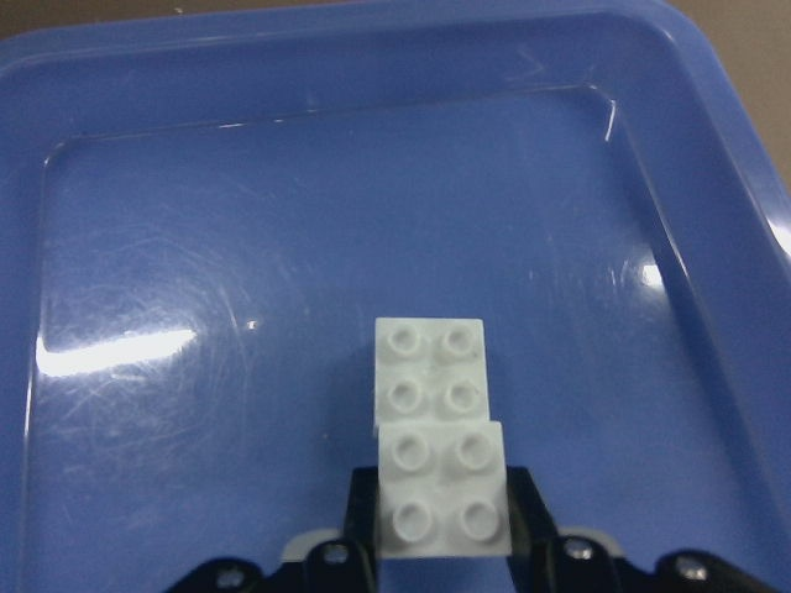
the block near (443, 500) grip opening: 3.1 cm
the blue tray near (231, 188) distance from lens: 20.8 cm
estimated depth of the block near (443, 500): 14.2 cm
